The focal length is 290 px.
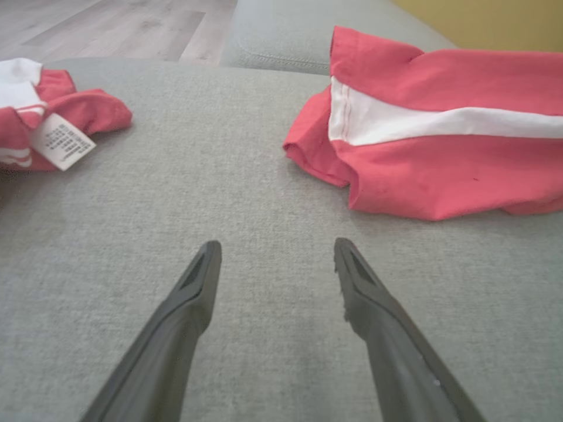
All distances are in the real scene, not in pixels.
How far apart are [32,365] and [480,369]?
189mm

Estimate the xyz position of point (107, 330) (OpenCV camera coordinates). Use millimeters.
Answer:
(-73, 51, 116)

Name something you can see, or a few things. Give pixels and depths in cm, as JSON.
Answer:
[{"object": "floor", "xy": [77, 30], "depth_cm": 143.9}]

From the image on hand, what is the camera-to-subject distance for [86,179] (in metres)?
0.171

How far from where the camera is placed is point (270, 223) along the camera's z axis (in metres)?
0.162

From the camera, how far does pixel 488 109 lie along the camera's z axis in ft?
0.612

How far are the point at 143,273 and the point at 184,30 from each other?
1884 mm

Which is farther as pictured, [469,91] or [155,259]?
[469,91]

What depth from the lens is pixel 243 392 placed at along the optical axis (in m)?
0.108

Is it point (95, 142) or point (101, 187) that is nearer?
point (101, 187)

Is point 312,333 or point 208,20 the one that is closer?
point 312,333

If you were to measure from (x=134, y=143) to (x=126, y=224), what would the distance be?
7.4 cm

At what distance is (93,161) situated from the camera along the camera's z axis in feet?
0.597

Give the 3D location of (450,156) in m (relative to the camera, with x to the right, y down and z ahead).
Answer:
(0.112, -0.036, 0.192)

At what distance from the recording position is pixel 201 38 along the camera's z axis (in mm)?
1543

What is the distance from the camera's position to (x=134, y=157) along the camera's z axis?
0.188 m

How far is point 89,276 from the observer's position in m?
0.130

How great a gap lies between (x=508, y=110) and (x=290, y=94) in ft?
0.583
